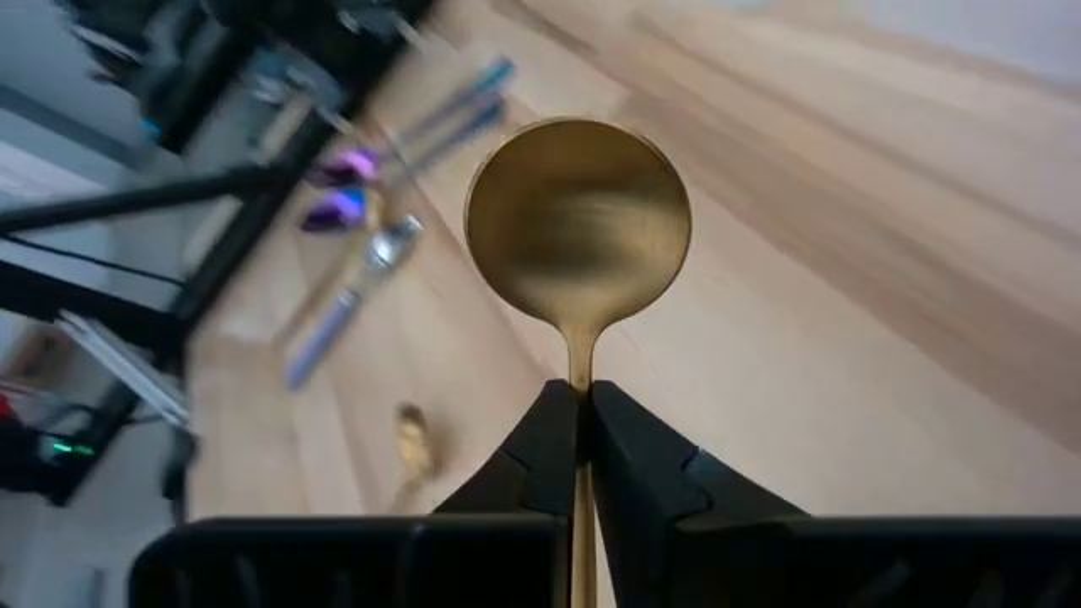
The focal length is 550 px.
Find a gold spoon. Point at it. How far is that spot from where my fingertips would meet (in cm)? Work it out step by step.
Where the fingertips would meet: pixel (589, 401), depth ≈ 10.9 cm
Gold spoon: pixel (576, 220), depth ≈ 10.5 cm
Forward = object depth - fingertip depth = 10.5 - 10.9 = -0.4 cm
Right of the fingertips ≈ -0.3 cm
Down from the fingertips ≈ -3.5 cm
Straight-line distance = √(forward² + right² + down²) = √((-0.4)² + (-0.3)² + (-3.5)²) = 3.5 cm
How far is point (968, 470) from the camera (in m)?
0.154
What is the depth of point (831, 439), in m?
0.178
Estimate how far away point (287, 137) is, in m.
0.583
